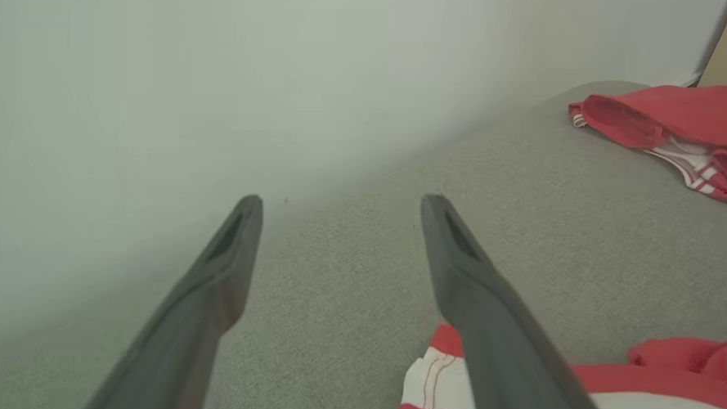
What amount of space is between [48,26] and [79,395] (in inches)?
10.76

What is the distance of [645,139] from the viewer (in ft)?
1.357

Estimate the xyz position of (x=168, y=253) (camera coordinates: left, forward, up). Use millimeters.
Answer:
(228, 447, -56)

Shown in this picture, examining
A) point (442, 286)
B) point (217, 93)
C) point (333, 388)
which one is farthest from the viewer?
point (217, 93)

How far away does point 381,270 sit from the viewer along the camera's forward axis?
0.997ft

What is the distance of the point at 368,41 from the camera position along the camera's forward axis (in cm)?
46.3

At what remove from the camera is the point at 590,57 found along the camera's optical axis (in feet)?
2.524

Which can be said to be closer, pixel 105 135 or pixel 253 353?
pixel 253 353

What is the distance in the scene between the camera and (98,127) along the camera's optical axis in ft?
1.109

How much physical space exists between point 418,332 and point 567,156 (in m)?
0.268

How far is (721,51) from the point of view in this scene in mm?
1067

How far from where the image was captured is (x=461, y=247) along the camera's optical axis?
95mm

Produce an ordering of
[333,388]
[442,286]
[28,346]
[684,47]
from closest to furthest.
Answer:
[442,286] → [333,388] → [28,346] → [684,47]

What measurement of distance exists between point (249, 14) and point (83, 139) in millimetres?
193

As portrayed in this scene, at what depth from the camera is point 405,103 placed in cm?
55.0

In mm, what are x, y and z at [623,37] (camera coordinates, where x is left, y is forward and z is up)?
(-525, 804, 339)

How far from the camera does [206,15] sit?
0.347m

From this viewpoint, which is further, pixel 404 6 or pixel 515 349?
pixel 404 6

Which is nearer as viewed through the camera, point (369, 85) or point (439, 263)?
point (439, 263)

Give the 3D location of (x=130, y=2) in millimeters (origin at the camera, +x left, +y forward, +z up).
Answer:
(193, 307, 168)

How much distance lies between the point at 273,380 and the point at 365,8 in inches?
15.34

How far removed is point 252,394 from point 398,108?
416mm

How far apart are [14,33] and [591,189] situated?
0.499 meters
